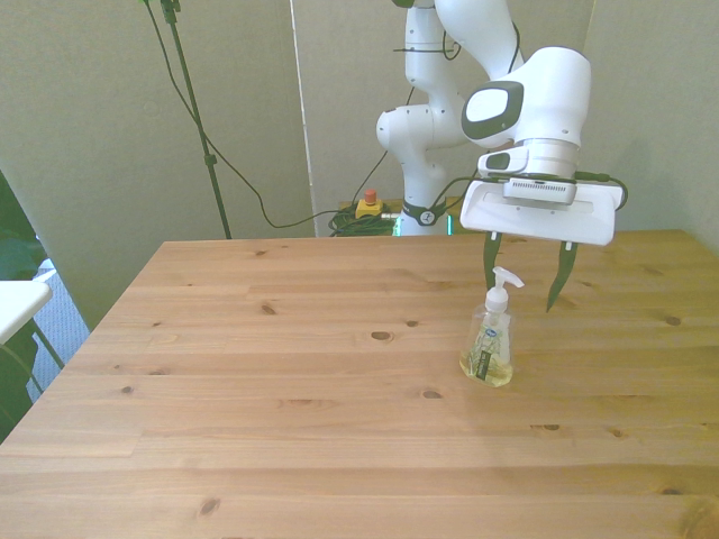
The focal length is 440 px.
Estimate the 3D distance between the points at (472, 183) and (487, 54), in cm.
28.3
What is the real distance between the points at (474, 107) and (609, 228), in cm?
25.2
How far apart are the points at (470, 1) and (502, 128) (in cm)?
23.6
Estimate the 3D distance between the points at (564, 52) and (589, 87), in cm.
5.5
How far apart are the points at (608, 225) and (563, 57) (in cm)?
22.3
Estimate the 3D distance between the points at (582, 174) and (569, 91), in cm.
10.8
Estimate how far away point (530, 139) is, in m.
0.592
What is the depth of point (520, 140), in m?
0.602
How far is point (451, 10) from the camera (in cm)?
71.1
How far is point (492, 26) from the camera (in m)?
0.715
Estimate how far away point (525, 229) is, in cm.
60.6
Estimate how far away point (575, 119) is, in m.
0.574
